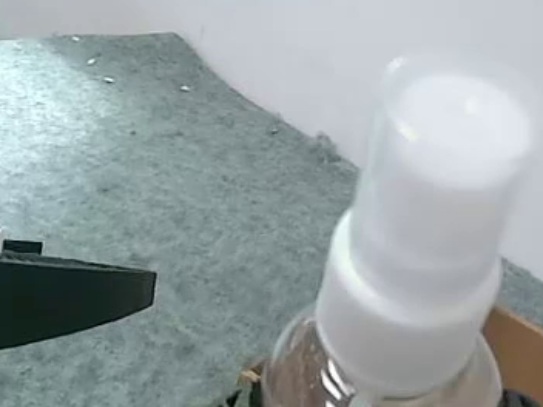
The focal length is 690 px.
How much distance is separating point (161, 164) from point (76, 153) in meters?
0.065

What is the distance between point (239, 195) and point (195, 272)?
121 millimetres

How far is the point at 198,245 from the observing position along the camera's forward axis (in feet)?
1.715

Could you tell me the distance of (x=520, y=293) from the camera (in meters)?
0.567

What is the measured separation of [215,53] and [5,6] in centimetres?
44.9

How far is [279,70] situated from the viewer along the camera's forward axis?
0.743 meters

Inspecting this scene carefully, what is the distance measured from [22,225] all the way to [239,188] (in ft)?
0.580

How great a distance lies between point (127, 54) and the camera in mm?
785

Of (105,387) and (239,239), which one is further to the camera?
(239,239)

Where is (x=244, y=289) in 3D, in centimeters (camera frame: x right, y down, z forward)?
(-1.9, 6.0, 49.0)

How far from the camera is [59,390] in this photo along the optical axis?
37.9 cm

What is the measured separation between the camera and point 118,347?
41.7cm

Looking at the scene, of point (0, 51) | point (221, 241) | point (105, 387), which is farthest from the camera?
point (0, 51)

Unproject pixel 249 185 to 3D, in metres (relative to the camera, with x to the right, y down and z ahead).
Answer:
(-0.019, -0.015, 0.615)

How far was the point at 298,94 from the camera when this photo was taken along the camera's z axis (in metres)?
0.733

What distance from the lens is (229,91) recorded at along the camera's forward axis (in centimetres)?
75.0

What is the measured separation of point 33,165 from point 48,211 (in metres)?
0.063

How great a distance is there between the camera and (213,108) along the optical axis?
72.0cm

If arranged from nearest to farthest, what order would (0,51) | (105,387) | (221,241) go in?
(105,387) < (221,241) < (0,51)

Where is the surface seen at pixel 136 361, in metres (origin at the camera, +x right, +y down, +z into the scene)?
(-0.077, 0.091, 0.409)

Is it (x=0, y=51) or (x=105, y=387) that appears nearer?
(x=105, y=387)

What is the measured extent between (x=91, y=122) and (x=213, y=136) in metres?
0.104
